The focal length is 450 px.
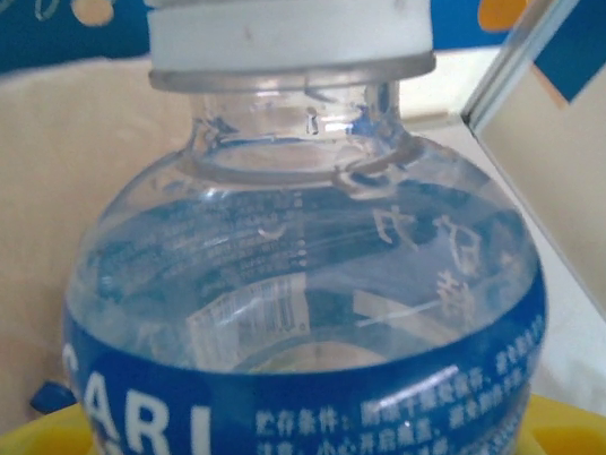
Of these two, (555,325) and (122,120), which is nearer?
(122,120)

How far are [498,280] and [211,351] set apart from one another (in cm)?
4.0

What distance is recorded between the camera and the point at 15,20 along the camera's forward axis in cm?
42.1

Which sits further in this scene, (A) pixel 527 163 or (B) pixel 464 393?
(A) pixel 527 163

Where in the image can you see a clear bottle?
(314, 307)

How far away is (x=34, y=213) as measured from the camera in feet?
1.08

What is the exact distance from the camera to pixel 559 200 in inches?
28.66

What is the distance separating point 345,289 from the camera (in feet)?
0.18

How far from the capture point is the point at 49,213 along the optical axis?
34.0cm

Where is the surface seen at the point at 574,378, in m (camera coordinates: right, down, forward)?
(0.359, 0.199, 0.567)

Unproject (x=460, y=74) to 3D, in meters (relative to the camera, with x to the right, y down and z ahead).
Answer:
(0.267, -0.259, 0.748)

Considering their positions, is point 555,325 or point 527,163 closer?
point 555,325

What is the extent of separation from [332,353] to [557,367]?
0.64m

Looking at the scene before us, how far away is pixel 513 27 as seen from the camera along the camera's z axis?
69.6 centimetres

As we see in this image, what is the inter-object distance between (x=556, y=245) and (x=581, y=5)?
364 millimetres

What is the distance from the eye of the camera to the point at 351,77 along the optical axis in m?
0.07

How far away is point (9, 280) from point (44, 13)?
0.26 metres

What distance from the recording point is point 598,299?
698mm
